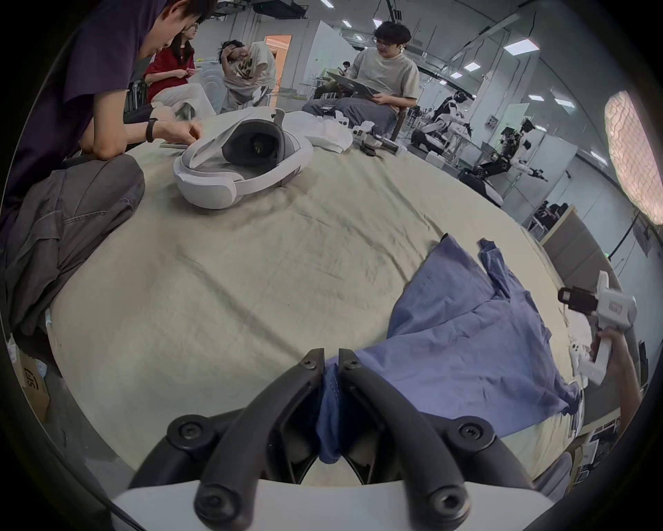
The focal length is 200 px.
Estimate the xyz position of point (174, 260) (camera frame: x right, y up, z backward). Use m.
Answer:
(-0.194, 0.007, -0.191)

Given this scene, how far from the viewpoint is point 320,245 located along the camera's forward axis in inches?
10.30

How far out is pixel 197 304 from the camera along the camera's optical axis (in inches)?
6.75

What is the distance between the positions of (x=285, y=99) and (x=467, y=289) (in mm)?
5724

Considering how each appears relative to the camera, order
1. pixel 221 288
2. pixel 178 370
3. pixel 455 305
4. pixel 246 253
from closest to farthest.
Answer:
pixel 178 370 → pixel 221 288 → pixel 246 253 → pixel 455 305

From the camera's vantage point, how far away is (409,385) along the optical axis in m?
0.159

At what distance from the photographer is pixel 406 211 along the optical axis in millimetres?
383

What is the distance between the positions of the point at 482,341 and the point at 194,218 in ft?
1.545

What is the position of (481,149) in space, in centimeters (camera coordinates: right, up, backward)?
(262.3, 204.7, -235.1)

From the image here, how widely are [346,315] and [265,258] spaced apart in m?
0.117

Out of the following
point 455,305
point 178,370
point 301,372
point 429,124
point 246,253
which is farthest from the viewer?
point 429,124

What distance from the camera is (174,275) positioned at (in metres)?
0.180

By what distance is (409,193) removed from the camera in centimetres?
45.1

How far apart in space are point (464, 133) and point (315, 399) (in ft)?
14.725

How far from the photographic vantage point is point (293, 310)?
0.198 meters

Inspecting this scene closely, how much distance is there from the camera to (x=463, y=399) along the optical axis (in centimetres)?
16.3

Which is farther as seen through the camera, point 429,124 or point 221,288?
point 429,124

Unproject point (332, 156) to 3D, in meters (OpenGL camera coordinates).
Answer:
(0.000, 0.292, -0.470)

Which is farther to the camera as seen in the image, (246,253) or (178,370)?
(246,253)

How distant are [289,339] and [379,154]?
68.7 cm

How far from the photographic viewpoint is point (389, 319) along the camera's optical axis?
0.217 m

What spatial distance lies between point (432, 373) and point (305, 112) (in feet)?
2.610

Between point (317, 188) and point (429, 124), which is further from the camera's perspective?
point (429, 124)
